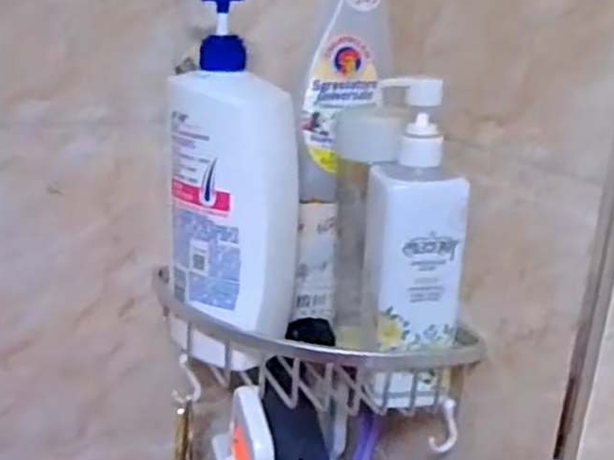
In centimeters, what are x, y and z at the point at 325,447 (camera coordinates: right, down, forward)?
(1.8, 21.6, 71.0)

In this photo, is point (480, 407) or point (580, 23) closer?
point (580, 23)

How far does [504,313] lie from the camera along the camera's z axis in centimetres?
52.5

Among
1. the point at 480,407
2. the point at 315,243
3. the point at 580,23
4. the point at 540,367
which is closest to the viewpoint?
the point at 580,23

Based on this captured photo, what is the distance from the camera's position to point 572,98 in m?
0.451

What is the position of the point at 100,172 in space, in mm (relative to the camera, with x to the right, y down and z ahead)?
(-173, -48, 591)

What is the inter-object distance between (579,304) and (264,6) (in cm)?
34.5

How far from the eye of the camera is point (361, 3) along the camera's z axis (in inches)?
23.37

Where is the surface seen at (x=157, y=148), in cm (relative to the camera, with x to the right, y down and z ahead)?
(-12.7, -6.9, 60.4)

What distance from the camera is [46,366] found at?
1.994 feet

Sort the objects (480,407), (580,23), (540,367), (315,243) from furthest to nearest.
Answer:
(315,243) > (480,407) > (540,367) > (580,23)

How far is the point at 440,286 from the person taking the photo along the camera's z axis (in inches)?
20.11

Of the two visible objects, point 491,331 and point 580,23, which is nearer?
point 580,23

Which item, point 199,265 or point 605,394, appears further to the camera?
point 199,265

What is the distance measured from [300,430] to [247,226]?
0.831ft

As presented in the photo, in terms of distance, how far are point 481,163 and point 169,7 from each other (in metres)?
0.270

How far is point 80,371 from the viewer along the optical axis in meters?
0.623

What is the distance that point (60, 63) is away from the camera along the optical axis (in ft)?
1.815

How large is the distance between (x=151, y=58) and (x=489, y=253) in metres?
0.305

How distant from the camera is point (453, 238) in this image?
0.498 metres

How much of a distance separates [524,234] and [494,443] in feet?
0.521

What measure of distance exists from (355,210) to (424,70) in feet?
0.427

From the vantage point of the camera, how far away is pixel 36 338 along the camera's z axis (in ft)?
1.965
